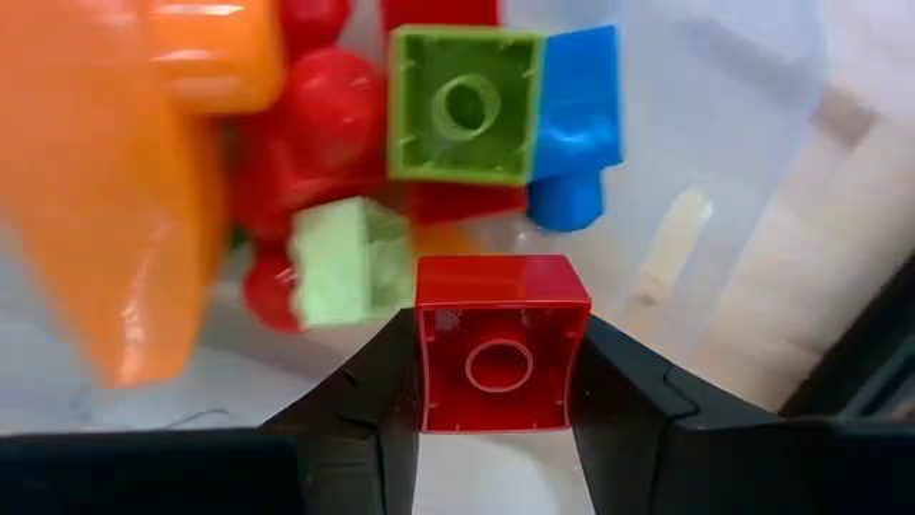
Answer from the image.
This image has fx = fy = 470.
### Which side of the red block at (501, 344), left or right as the camera sees it, would you poke so that it slides closer to the orange wedge?
right

### After rotating the image a quarter turn to the left, would the pale green block at (345, 261) sit above or below the orange wedge?
above

### From the camera's view, does putting your hand on the left side of the blue block at (579, 120) and pushing move the blue block at (579, 120) toward the pale green block at (345, 261)?
no

